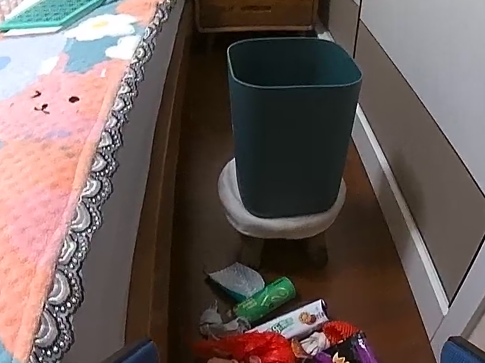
**Question:** 10 centimetres: is the teal bin seen at column 293, row 90 wider than that?
**Answer:** yes

**Question:** Please report the distance between the lens and the teal bin seen at column 293, row 90. Tell me briefly.
**Answer:** Roughly 73.5 centimetres from the viewpoint.

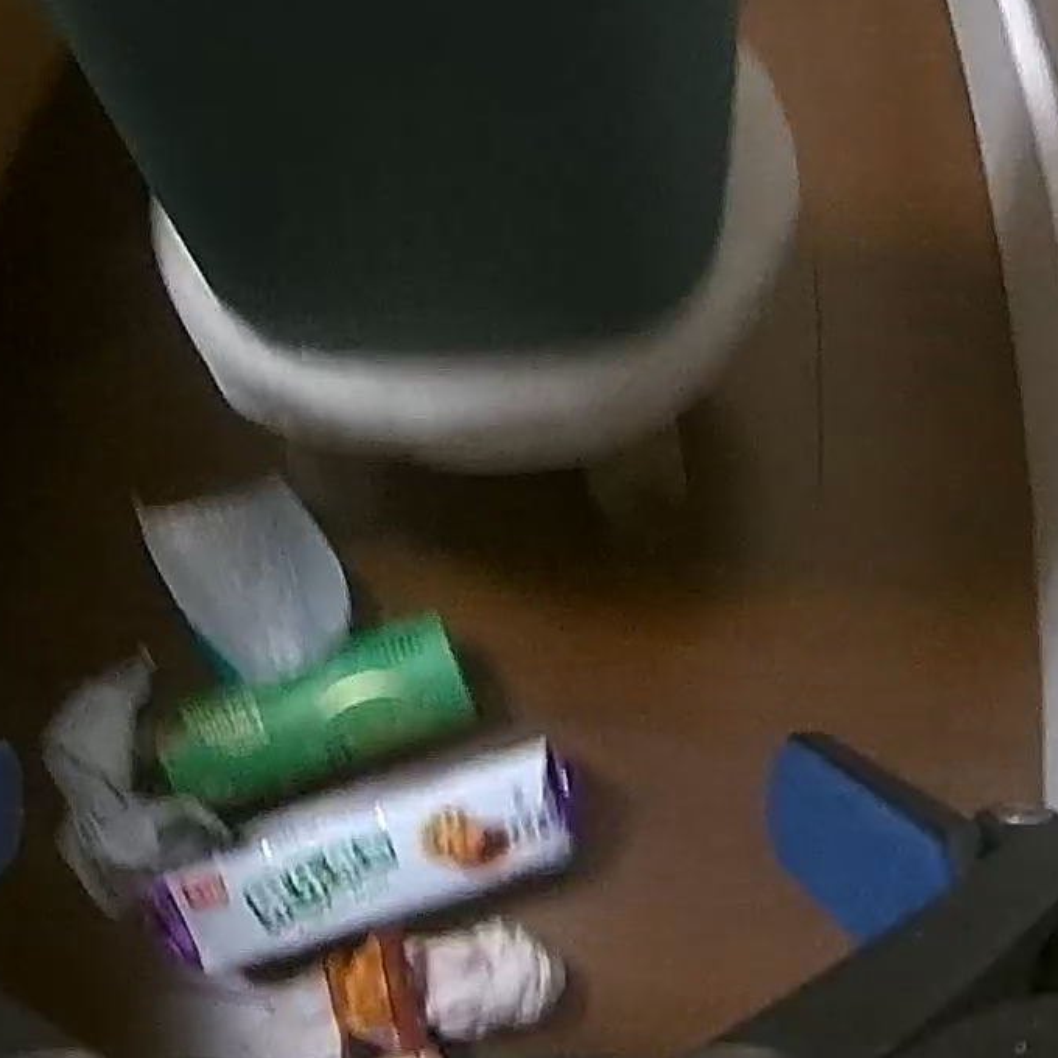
**Question:** 1.9 centimetres: is the green wrapper seen at column 240, row 746 wider than that?
**Answer:** yes

**Question:** Please report the distance between the lens and the green wrapper seen at column 240, row 746. Tell me briefly.
**Answer:** Roughly 50.5 centimetres from the viewpoint.

